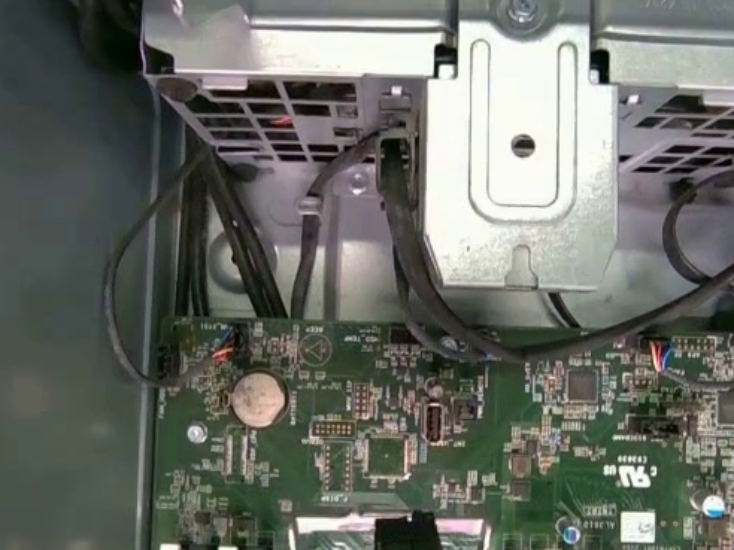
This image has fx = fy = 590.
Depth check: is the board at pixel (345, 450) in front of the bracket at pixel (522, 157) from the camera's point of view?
no

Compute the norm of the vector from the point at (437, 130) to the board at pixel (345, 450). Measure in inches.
Somewhere around 5.1 in.

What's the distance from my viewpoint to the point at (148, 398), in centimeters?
Its depth is about 22.0 cm.

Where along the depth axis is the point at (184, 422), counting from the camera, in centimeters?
Maybe 22.4 cm.

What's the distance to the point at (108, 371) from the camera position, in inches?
It's roughly 7.5 in from the lens.

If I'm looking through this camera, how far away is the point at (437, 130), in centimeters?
Maybe 14.9 cm.

